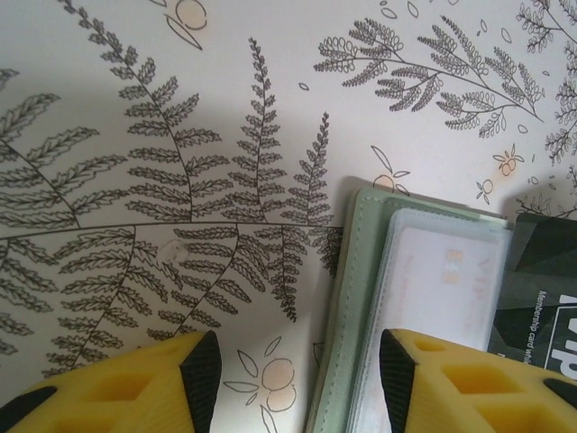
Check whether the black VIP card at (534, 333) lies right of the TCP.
Yes
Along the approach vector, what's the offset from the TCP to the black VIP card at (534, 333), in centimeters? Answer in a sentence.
Projected onto the approach axis, the distance from the fingertips to the black VIP card at (534, 333) comes to 2.9 centimeters.
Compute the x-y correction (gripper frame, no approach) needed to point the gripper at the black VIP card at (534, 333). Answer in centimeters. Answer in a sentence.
The gripper should go 8.9 centimeters to the right and 2.4 centimeters down.
